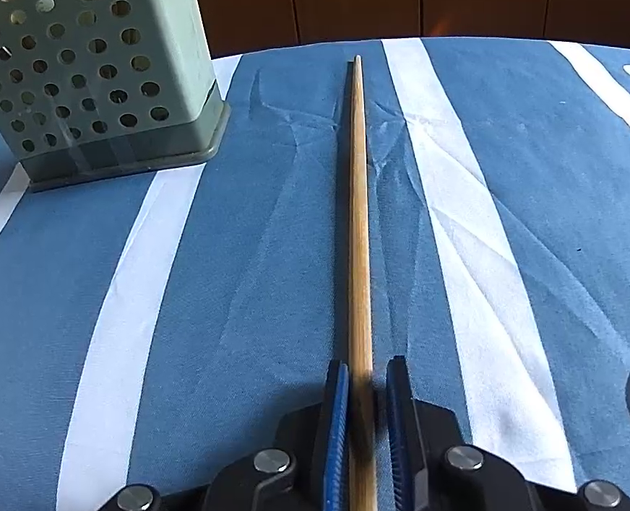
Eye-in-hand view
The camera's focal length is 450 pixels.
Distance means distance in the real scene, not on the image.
<question>What distance separates point (109, 235) from point (466, 385)?</question>
<answer>Approximately 164 mm</answer>
<question>How far does point (328, 193) lie from the point of view of this shot?</question>
<answer>Approximately 187 mm</answer>
<question>I need to know: is point (163, 454) nearer the camera than point (300, 424) is?</question>
<answer>No</answer>
<question>Which one is less deep in the scene, point (379, 258) or point (466, 385)?</question>
<answer>Point (466, 385)</answer>
<question>Tell me how far into the scene point (109, 235) sits, measured from the camera.</question>
<answer>Approximately 193 mm</answer>
<question>What's the spatial distance between point (379, 258) and point (53, 508)?</question>
<answer>Approximately 147 mm</answer>
